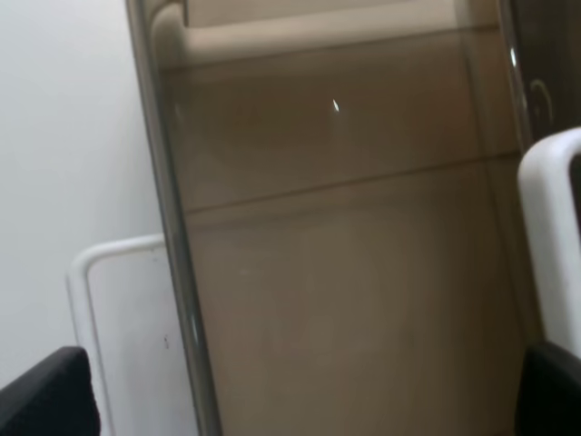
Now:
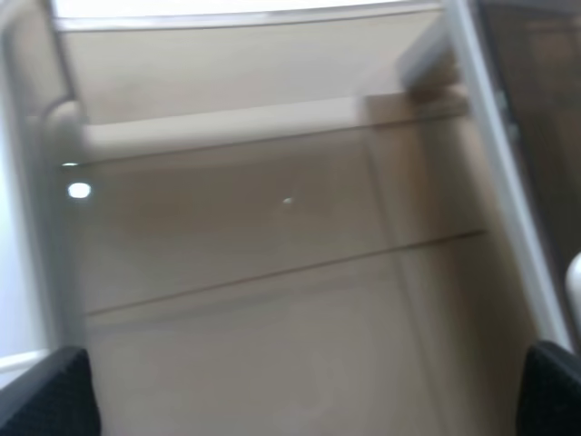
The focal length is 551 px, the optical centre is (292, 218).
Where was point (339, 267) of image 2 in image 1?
[430, 176]
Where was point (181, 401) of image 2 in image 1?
[277, 297]
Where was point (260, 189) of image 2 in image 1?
[353, 95]
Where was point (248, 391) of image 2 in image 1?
[339, 291]
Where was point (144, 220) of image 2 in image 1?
[241, 124]
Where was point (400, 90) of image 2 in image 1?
out of view
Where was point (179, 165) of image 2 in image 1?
[273, 70]
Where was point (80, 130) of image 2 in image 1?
[182, 32]
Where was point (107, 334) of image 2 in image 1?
[209, 232]
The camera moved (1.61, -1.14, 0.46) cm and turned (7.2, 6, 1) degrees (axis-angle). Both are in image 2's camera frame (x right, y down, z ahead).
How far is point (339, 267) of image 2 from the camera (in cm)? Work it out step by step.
Same point in image 1: (430, 176)
Lens distortion: small
Corrected for the turn = (430, 176) rotated by (-7.2, -6, -1) degrees = (370, 244)
Shift in x = 370 - 339 = 31 px
Pixels from centre = 370 - 292 = 78 px
Depth = (focal length * move right - pixels from centre * move ahead) / shift = (551 * 1.61 - 78 * 0.46) / 31 = (887.11 - 35.88) / 31 = 851.23 / 31 = 27.5 cm
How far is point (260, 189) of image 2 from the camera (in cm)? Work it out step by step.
Same point in image 1: (353, 95)
Lens distortion: small
Corrected for the turn = (353, 95) rotated by (-7.2, -6, -1) degrees = (293, 166)
Shift in x = 293 - 260 = 33 px
Pixels from centre = 293 - 292 = 1 px
Depth = (focal length * move right - pixels from centre * move ahead) / shift = (551 * 1.61 - 1 * 0.46) / 33 = (887.11 - 0.46) / 33 = 886.65 / 33 = 26.9 cm
